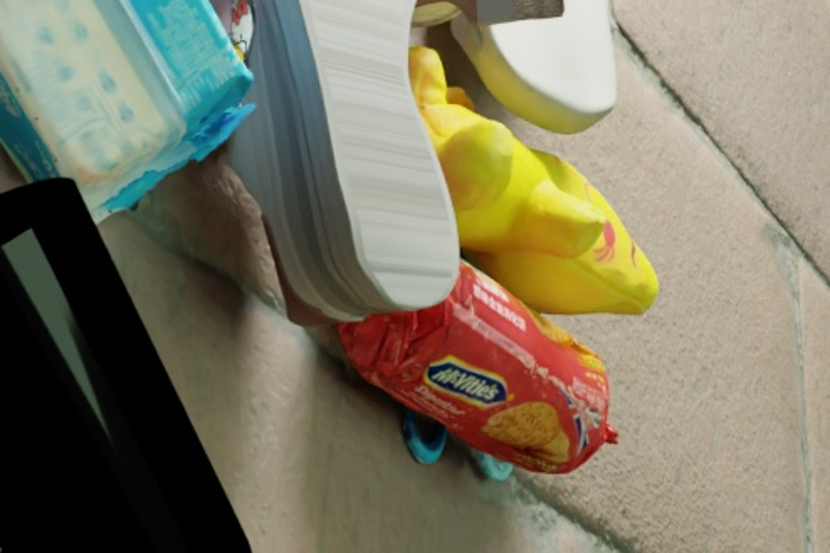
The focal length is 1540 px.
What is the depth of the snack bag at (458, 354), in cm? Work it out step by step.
Opposite edges: (371, 315), (589, 459)
Actual size: about 13.1 cm
Apparent size = sqrt((589 - 371)^2 + (459 - 315)^2) = 261 px
Distance = focal length * actual size / apparent size = 1540 * 13.1 / 261 = 77.3 cm
